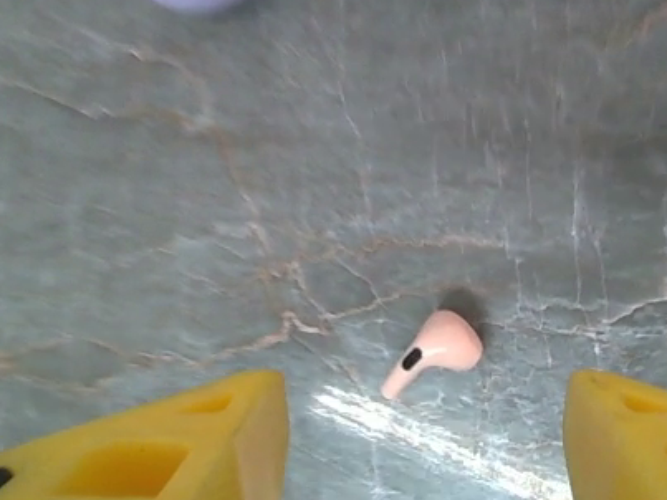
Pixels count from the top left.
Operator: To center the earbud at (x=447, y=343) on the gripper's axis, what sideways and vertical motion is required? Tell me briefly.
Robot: It's 0.2 in to the right and 1.6 in down.
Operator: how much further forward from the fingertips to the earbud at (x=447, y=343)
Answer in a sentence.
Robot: Moving straight along its axis, the tool tip reaches the level of the earbud at (x=447, y=343) after 2.2 in.
